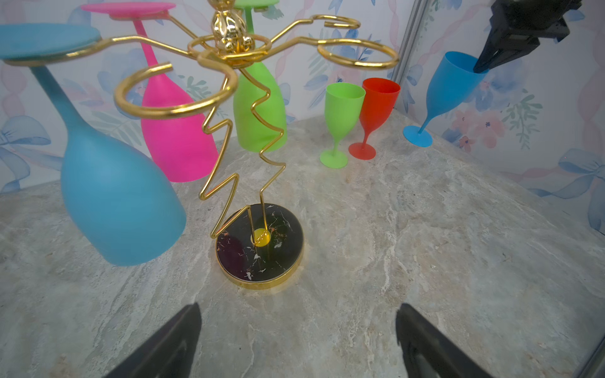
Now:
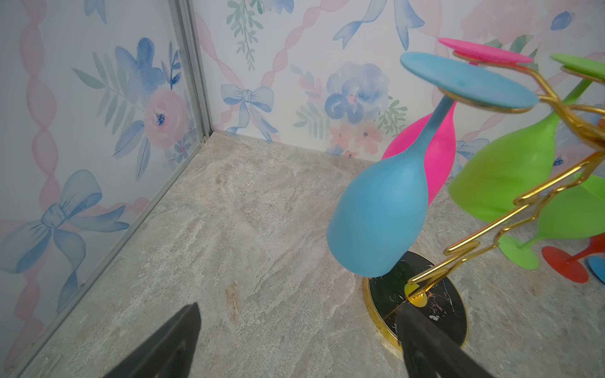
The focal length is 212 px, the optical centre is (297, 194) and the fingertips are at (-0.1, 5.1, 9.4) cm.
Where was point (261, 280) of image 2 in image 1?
[100, 329]
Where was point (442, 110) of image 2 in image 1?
[43, 79]
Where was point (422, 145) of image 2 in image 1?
[71, 117]
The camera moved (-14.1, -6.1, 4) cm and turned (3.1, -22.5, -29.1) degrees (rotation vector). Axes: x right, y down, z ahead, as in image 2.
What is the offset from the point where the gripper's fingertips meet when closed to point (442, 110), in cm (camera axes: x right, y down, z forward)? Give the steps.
In image 1: (43, 79)
Lens distortion: small
With the camera's turn undone = (43, 79) rotated by (-3.1, 22.5, 29.1) degrees = (243, 56)
Shift in x = 243 - 442 = -199 px
Pixels from centre = 243 - 297 = -54 px
Depth = (focal length * move right - pixels from centre * move ahead) / shift = (212 * (-14.1) - (-54) * 4) / (-199) = (-2989.2 - (-216)) / (-199) = -2773.2 / (-199) = 13.9 cm
Right of the camera ~ 9.5 cm
Down from the camera ~ -5.2 cm
Offset = (right, down, depth) - fingertips = (9.5, -5.2, 13.9) - (-0.1, 5.1, 9.4) = (9.6, -10.3, 4.5) cm
Between the fingers? no
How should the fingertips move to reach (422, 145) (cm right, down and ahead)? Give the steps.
In image 1: (71, 117)
Lens distortion: small
With the camera's turn undone = (71, 117) rotated by (-3.1, 22.5, 29.1) degrees = (244, 87)
Shift in x = 244 - 422 = -178 px
Pixels from centre = 244 - 297 = -53 px
Depth = (focal length * move right - pixels from centre * move ahead) / shift = (212 * (-14.1) - (-53) * 4) / (-178) = (-2989.2 - (-212)) / (-178) = -2777.2 / (-178) = 15.6 cm
Right of the camera ~ 9.2 cm
Down from the camera ~ -3.4 cm
Offset = (right, down, depth) - fingertips = (9.2, -3.4, 15.6) - (-0.1, 5.1, 9.4) = (9.3, -8.5, 6.2) cm
Between the fingers? no
